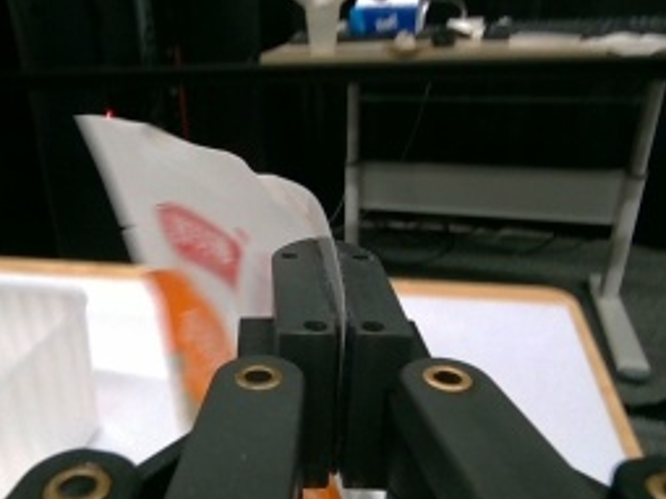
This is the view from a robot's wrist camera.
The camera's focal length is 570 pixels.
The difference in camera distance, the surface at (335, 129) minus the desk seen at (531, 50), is 3.0 feet.
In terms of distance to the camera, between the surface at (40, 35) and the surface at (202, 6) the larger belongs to the surface at (202, 6).
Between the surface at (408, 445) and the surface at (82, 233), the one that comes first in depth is the surface at (408, 445).
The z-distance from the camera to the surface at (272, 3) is 5.1 feet.
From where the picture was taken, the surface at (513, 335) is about 1.4 feet away.
